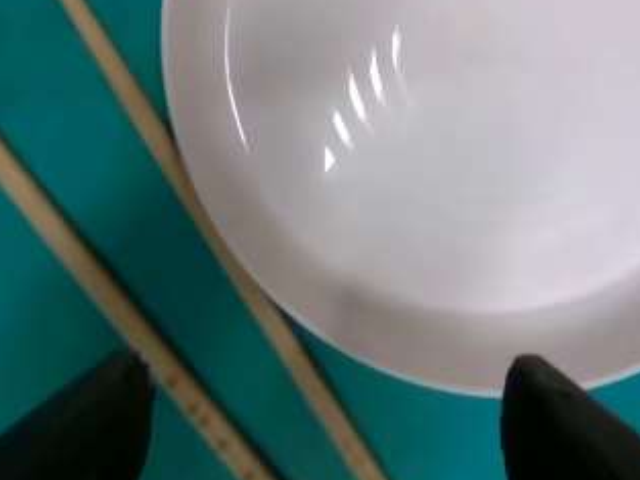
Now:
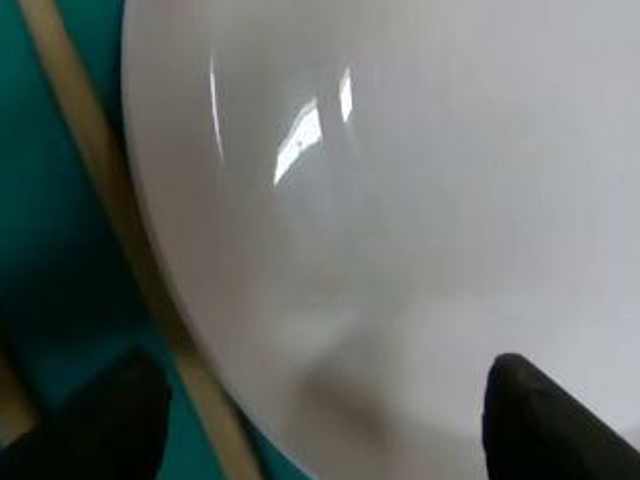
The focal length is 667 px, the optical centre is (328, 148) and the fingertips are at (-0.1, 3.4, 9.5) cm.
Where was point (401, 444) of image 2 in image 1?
[412, 321]
